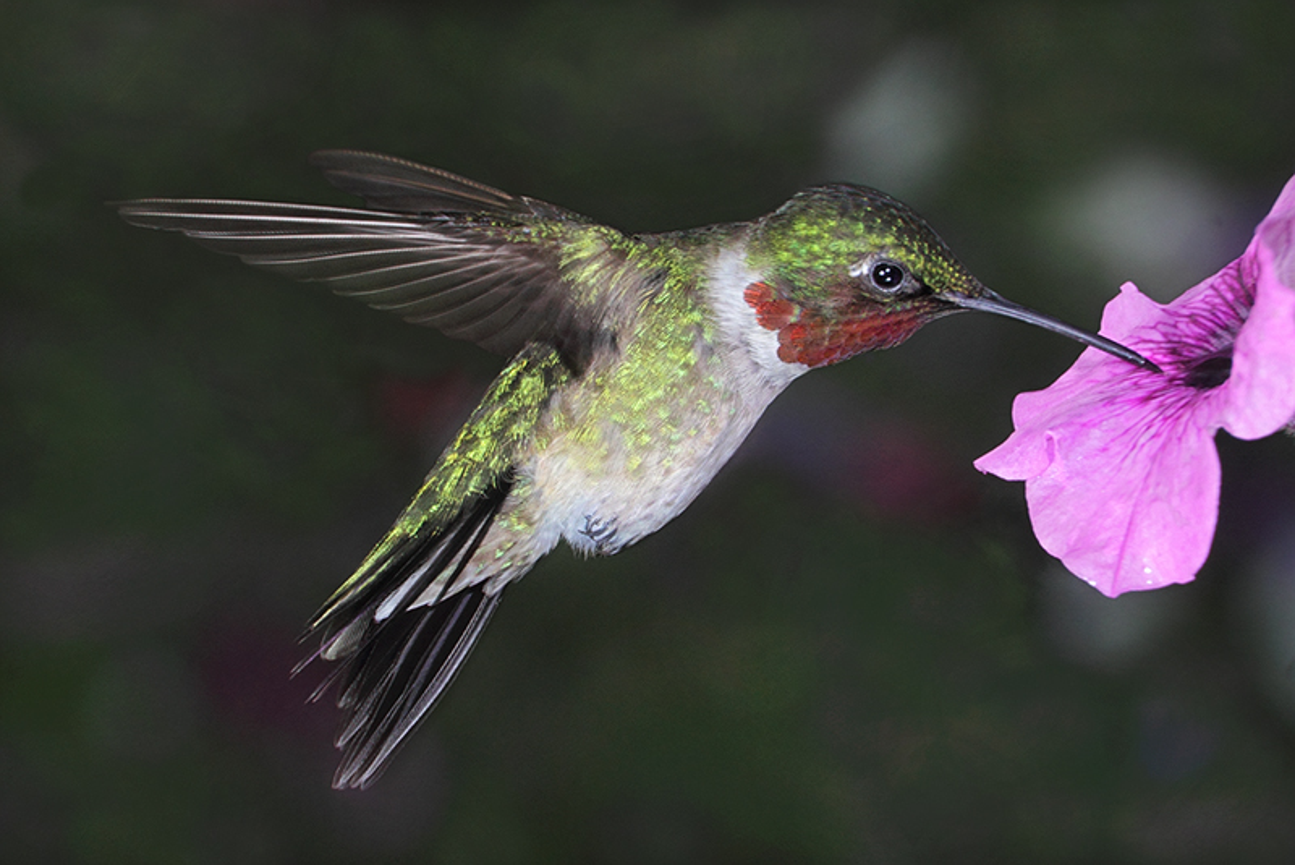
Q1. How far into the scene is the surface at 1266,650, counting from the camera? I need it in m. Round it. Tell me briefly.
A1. It's roughly 0.18 metres from the lens.

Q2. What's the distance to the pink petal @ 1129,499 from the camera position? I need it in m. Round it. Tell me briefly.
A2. 0.12 metres from the camera.

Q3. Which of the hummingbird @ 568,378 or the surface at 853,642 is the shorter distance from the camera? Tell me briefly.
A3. The hummingbird @ 568,378, by the look of it.

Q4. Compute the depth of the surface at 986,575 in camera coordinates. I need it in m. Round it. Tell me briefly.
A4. Estimated at 0.20 metres.

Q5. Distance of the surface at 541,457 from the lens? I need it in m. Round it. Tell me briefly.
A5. Maybe 0.15 metres.

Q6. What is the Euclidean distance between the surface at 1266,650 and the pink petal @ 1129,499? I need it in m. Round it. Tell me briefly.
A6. Roughly 0.07 metres in a straight line.

